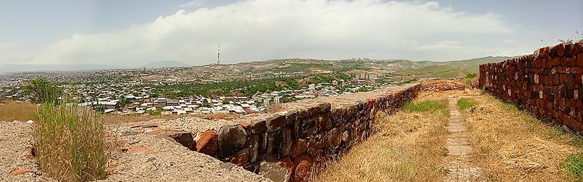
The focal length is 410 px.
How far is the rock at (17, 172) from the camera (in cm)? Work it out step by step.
Endpoints: (9, 173), (27, 170)
Physical size ≈ 10.0 cm
Size in the image = √((27 - 9)² + (173 - 170)²) = 18 px
Depth = focal length × physical size / size in the image = 410 × 10.0 / 18 = 227.8 cm
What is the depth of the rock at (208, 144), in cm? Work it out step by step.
Endpoints: (210, 129), (210, 156)
Physical size ≈ 21.6 cm
Size in the image = 156 - 129 = 27 px
Depth = focal length × physical size / size in the image = 410 × 21.6 / 27 = 328.0 cm
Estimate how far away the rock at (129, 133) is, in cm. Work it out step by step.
Endpoints: (121, 134), (138, 132)
Physical size ≈ 14.3 cm
Size in the image = √((138 - 121)² + (134 - 132)²) = 17 px
Depth = focal length × physical size / size in the image = 410 × 14.3 / 17 = 344.9 cm
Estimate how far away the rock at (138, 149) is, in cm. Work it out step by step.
Endpoints: (127, 151), (154, 152)
Physical size ≈ 19.7 cm
Size in the image = √((154 - 127)² + (152 - 151)²) = 27 px
Depth = focal length × physical size / size in the image = 410 × 19.7 / 27 = 299.1 cm
